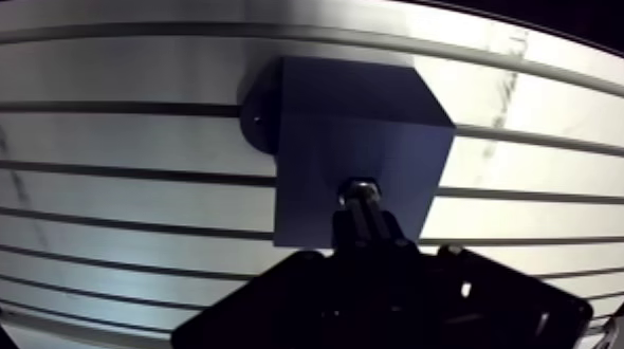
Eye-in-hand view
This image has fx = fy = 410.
<question>Which is nearest the camera out of the blue block at [318, 131] and point [145, 299]?</question>
<answer>the blue block at [318, 131]</answer>
<question>Tell me the distance from the viewpoint to point [182, 23]. [m]</question>
<answer>0.204 m</answer>
<question>0.39 m — is point [518, 118] closer than that to the camera? Return a boolean.</question>
<answer>true</answer>
